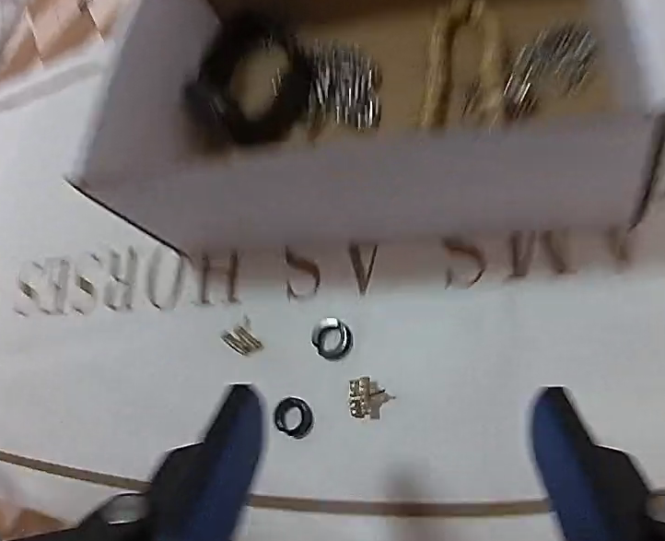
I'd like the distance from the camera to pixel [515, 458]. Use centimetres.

16.6 cm.

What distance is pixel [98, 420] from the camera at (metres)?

Close to 0.231 m.

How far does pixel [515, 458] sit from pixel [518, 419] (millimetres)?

I get 13 mm.

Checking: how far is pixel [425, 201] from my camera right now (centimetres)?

Roughly 17.0 cm.

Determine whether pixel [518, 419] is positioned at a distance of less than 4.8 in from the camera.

no

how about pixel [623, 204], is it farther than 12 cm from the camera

yes

